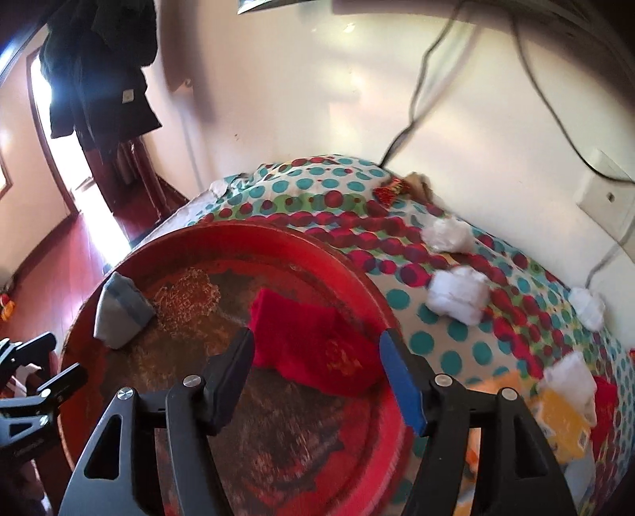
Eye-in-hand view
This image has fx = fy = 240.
Tell me how far into the scene the spot at (218, 235) sits, measured from the camera. Report lengths in inches. A rough figure will do.
10 inches
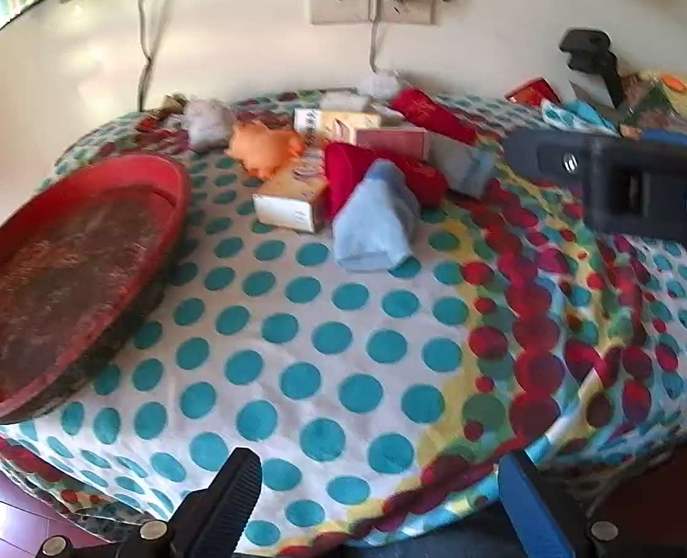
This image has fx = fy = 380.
Tell me how far into the scene the spot at (564, 550) sits, measured from the camera. Report lengths in inches. A rough figure will do.
2 inches
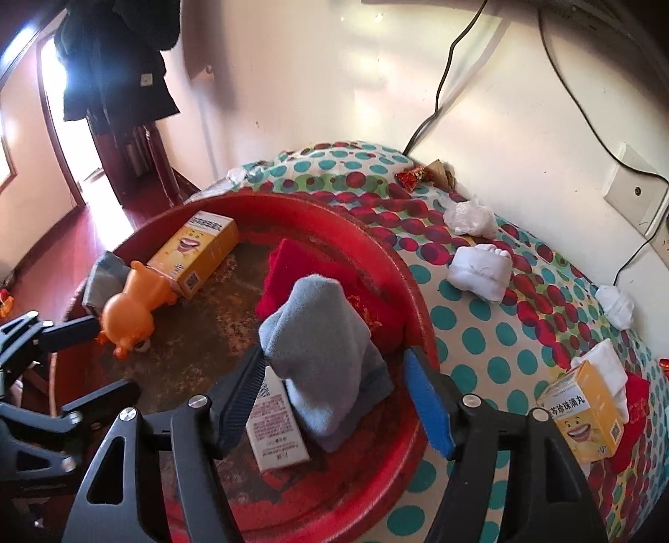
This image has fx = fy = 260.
Tell me how far into the scene the spot at (398, 362) sits, measured from the camera. Report lengths in inches. A rough figure will do.
7 inches
